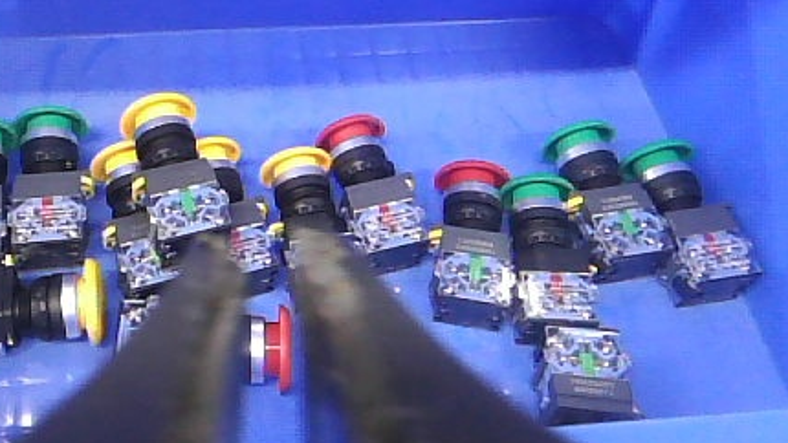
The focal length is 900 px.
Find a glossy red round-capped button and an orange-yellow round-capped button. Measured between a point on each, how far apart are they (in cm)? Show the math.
Glossy red round-capped button: pixel (468, 169), depth ≈ 45.2 cm
Orange-yellow round-capped button: pixel (153, 105), depth ≈ 43.5 cm
Gap across the image ≈ 16.0 cm
Depth gap = 45.2 − 43.5 = 1.7 cm
Straight-line distance = √(gap across the image² + depth gap²) = √(16.0² + 1.7²) = 16.1 cm
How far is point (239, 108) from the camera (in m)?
0.507
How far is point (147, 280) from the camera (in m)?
0.407
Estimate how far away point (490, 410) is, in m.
0.077
